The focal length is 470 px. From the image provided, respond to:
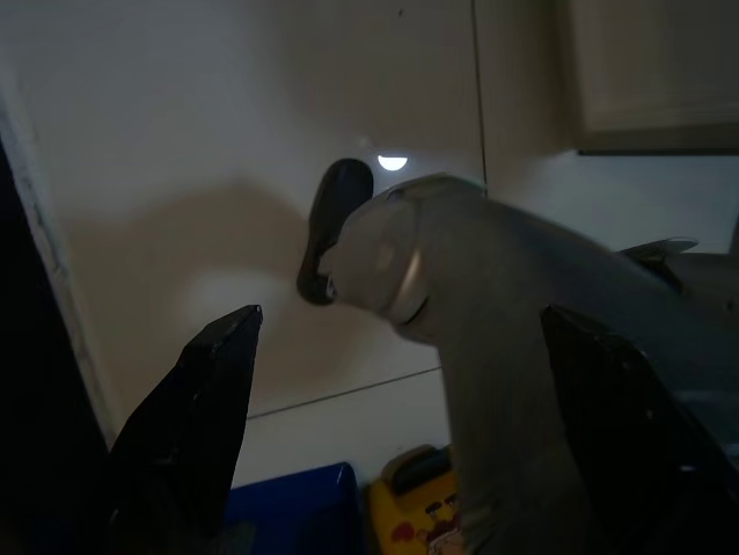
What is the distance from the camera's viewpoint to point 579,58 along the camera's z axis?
0.581 m

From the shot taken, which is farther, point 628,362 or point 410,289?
point 410,289

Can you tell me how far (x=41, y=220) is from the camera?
21.00 inches

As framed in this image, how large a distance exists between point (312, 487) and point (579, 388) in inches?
27.28

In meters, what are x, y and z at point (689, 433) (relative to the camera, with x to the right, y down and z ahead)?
(0.048, 0.023, 0.069)

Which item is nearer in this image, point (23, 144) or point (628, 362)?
point (628, 362)

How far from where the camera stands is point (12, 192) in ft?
1.711

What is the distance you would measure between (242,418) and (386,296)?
0.162 meters

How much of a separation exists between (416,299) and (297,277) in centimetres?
40.6

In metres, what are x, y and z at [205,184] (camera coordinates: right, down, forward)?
(-0.197, -0.111, 0.567)

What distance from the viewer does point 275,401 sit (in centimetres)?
64.6

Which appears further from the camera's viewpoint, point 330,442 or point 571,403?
point 330,442

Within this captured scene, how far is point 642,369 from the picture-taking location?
7.9cm

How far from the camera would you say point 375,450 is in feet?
2.314

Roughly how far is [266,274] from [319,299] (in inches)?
3.01

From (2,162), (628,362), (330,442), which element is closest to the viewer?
(628,362)

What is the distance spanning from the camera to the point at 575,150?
2.227 ft

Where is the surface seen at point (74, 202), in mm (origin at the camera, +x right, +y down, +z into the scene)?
(-338, -86, 539)

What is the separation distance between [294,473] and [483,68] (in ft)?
2.056

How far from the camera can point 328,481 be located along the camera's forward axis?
712 mm

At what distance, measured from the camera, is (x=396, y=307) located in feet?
0.814

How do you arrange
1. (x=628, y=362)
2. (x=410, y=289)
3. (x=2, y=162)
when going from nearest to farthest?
(x=628, y=362), (x=410, y=289), (x=2, y=162)
